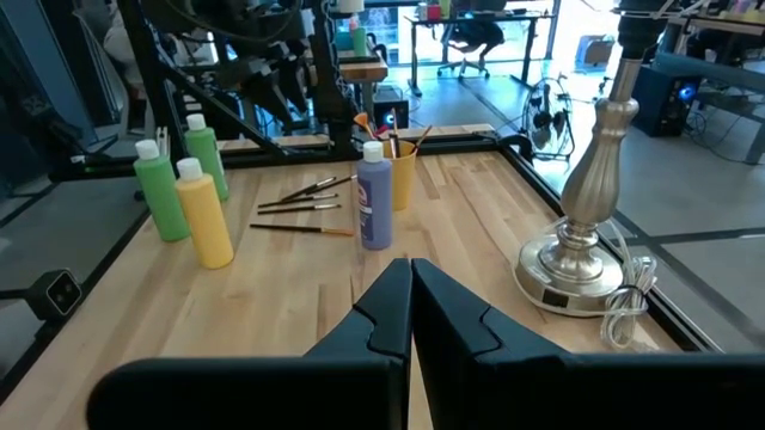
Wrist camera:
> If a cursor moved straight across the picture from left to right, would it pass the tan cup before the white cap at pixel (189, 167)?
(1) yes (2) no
2
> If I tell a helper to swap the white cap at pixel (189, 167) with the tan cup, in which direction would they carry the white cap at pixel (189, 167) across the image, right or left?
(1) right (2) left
1
